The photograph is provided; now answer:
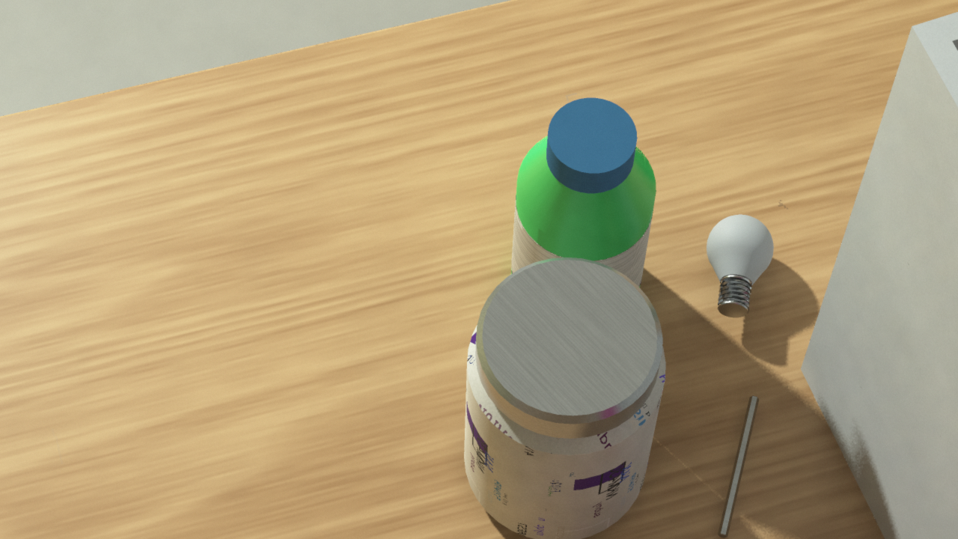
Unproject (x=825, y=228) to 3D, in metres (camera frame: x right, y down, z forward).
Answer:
(0.133, -0.016, 0.863)

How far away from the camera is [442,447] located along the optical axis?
816 mm

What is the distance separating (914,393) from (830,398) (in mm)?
84

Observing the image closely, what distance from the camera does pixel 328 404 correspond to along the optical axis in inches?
32.43

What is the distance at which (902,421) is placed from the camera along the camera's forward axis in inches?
29.42

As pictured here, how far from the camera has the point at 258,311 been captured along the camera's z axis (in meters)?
0.842

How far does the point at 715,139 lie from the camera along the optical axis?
0.882 meters

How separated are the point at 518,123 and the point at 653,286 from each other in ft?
0.288

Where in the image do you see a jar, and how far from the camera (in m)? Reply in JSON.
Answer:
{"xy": [562, 398], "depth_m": 0.715}

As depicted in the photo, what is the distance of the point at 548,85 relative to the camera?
2.929ft

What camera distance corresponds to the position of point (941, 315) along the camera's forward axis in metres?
0.687

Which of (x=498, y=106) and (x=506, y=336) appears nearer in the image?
(x=506, y=336)

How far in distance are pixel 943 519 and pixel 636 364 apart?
4.55 inches

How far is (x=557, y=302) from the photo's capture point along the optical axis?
0.732 m

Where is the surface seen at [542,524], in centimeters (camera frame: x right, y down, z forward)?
(2.2, 8.8, 78.0)

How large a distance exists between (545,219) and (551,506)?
9.8cm

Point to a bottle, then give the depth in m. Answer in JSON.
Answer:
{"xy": [585, 192], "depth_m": 0.759}

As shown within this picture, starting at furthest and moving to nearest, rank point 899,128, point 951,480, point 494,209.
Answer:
point 494,209 > point 951,480 > point 899,128

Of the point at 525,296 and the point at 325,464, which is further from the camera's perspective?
the point at 325,464
